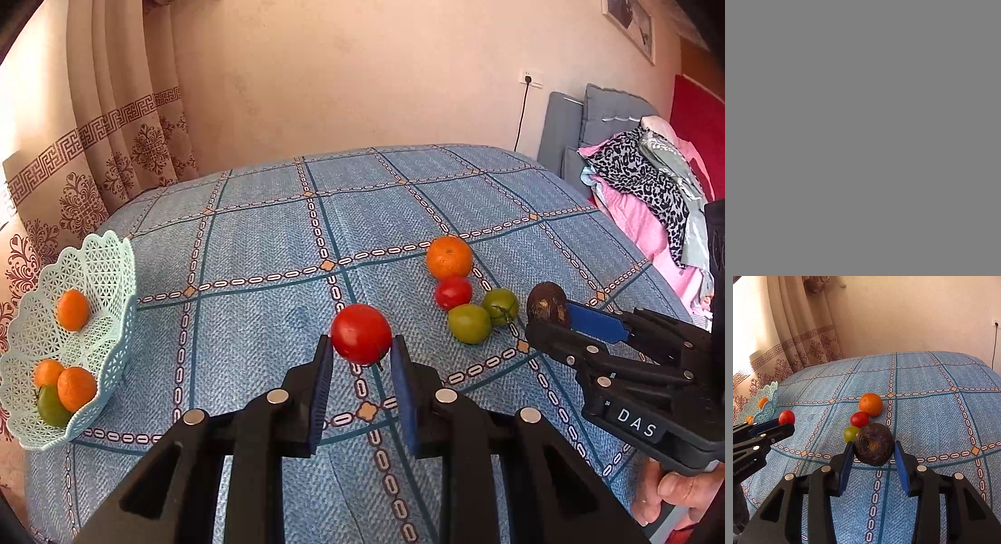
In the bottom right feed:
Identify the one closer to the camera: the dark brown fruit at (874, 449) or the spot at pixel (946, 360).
The dark brown fruit at (874, 449).
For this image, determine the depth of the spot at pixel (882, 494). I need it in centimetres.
Approx. 11.7 centimetres.
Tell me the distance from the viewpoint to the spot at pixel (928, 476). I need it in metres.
Approx. 0.065 metres.
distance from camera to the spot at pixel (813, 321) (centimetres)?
Approx. 61.1 centimetres.
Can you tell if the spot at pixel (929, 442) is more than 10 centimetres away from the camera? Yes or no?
Yes.
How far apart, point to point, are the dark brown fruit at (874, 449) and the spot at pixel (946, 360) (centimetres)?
Approx. 34.6 centimetres.
